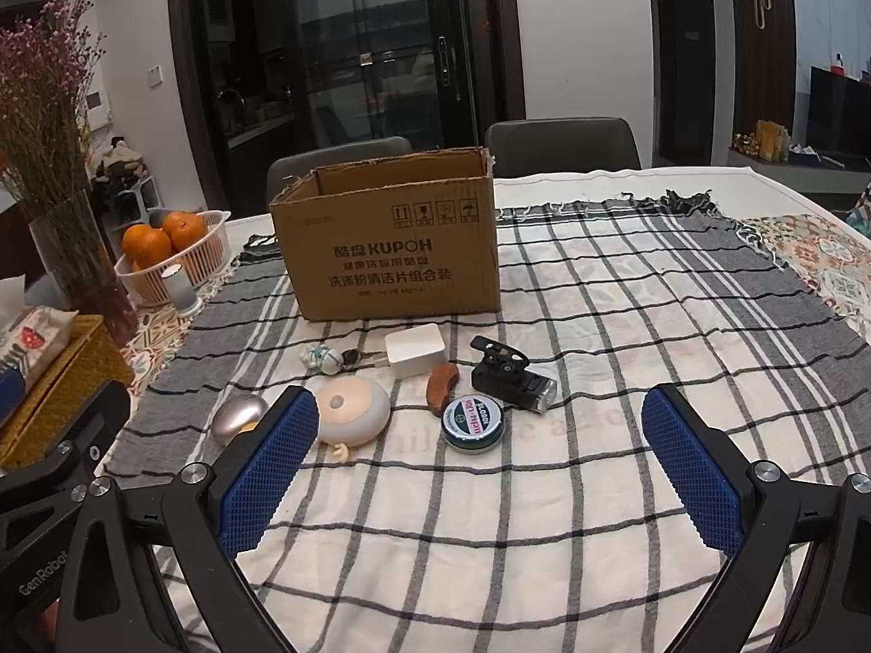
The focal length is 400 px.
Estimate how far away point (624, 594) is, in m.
0.171
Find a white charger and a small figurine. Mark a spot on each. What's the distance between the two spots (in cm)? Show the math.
White charger: at (414, 348), depth ~ 36.2 cm
Small figurine: at (323, 357), depth ~ 35.7 cm
Offset across the image ~ 9.1 cm
Depth offset = 36.2 - 35.7 = 0.5 cm
Straight-line distance = sqrt(offset across the image**2 + depth offset**2) = sqrt(9.1**2 + 0.5**2) = 9.1 cm
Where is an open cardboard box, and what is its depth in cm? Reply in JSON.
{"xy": [387, 248], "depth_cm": 38.8}
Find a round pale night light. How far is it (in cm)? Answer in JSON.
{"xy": [353, 408], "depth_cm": 29.0}
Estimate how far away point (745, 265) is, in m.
0.459
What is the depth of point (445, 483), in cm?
26.0
